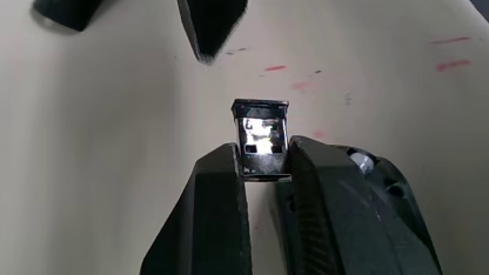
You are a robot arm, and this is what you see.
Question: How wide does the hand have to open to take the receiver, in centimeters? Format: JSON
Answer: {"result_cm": 1.1}

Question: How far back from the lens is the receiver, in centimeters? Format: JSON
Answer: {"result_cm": 10.4}

